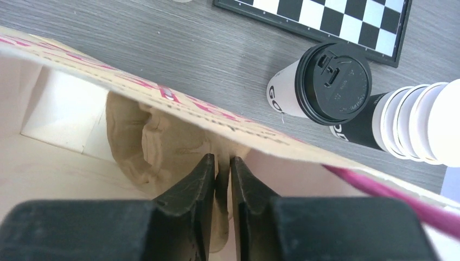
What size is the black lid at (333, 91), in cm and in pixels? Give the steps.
Actual span: about 8.3 cm
Endpoints: (333, 43), (333, 124)
Span in pixels = 124 - 43 = 81 px
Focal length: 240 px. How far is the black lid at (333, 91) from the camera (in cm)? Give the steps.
Distance = focal length * actual span / span in pixels = 240 * 8.3 / 81 = 24.6 cm
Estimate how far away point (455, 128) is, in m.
0.228
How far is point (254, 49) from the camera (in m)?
0.338
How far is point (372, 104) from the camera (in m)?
0.297
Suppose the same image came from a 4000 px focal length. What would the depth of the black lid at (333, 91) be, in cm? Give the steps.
Distance = focal length * actual span / span in pixels = 4000 * 8.3 / 81 = 409.9 cm
